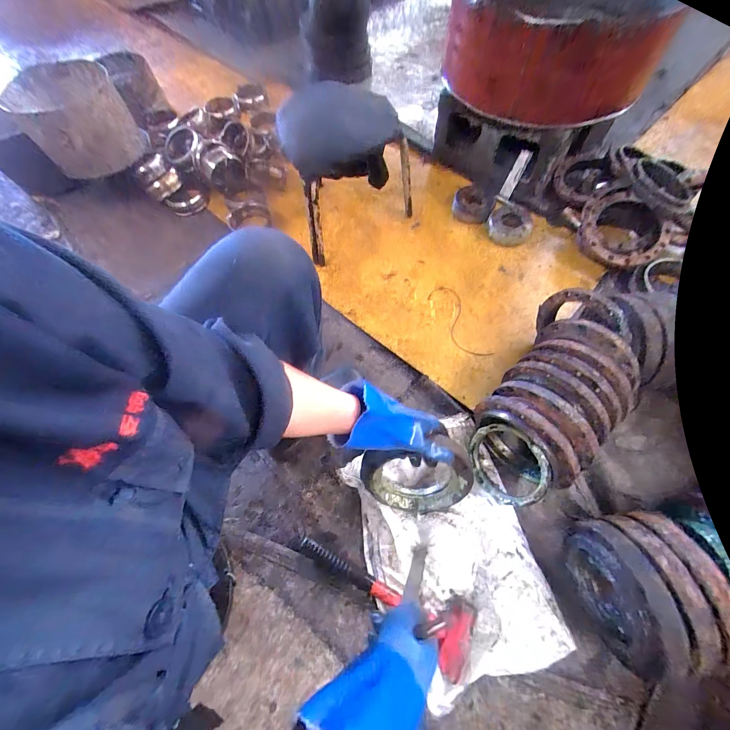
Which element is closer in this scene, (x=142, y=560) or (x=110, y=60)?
(x=142, y=560)

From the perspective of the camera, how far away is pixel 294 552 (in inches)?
24.15

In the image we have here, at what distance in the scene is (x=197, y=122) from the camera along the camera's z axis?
46.40 inches

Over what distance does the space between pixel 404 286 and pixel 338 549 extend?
646mm

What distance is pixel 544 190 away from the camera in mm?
946

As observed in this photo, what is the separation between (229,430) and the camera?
30.1 centimetres

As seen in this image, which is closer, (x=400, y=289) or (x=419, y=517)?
(x=419, y=517)

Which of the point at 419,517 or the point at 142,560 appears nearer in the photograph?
the point at 142,560

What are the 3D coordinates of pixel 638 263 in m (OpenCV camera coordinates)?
(0.699, -0.259, 0.813)

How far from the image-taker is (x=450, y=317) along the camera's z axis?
82.5 centimetres

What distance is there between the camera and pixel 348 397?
1.404ft

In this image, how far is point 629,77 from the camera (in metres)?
0.828

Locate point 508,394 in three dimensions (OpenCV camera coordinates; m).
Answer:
(0.269, 0.055, 0.598)

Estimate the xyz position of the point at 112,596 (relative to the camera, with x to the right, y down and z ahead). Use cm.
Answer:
(-14.9, 13.7, 18.8)

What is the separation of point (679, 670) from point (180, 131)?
1736mm

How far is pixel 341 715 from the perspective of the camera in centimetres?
27.6

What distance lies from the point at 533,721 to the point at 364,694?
16.91 inches

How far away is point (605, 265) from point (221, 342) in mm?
987

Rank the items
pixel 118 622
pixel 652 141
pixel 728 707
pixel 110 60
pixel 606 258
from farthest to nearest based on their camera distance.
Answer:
pixel 110 60, pixel 652 141, pixel 606 258, pixel 728 707, pixel 118 622

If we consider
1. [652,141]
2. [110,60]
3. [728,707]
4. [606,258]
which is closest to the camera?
[728,707]

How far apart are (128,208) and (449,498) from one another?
133.3 centimetres

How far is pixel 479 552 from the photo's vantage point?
57.9 cm

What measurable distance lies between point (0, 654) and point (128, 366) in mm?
147
